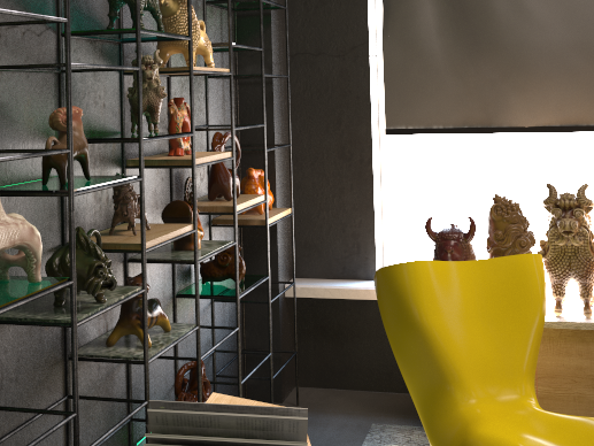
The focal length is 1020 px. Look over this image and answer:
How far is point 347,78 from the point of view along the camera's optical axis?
523cm

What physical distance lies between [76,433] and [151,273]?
130 centimetres

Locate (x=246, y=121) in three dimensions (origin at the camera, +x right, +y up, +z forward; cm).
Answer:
(-25, 50, 507)

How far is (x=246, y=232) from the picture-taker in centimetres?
515

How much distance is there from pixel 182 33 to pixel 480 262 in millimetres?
1424

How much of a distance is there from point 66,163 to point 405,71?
2.74 m

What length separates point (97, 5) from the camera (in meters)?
3.36

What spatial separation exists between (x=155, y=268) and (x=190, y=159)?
57 centimetres

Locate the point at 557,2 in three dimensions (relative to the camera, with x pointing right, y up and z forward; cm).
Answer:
(126, 107, 495)

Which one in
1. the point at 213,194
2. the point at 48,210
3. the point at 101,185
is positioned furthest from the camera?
the point at 213,194

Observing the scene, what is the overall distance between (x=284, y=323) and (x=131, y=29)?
2.49 m

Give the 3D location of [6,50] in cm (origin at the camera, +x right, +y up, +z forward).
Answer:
(-82, 48, 277)

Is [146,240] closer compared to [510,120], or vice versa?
[146,240]

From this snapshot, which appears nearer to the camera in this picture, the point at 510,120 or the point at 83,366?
the point at 83,366

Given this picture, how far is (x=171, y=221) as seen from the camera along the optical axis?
12.3 ft

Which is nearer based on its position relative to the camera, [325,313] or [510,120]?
[510,120]

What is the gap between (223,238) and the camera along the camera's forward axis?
4842mm

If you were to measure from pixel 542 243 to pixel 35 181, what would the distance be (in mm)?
2466

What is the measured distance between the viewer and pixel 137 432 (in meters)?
3.81

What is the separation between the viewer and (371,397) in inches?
210

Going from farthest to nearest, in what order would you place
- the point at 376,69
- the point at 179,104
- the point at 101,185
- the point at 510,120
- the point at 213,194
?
the point at 376,69 > the point at 510,120 > the point at 213,194 > the point at 179,104 > the point at 101,185

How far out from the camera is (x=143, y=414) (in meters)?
3.87

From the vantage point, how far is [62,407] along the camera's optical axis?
320 cm
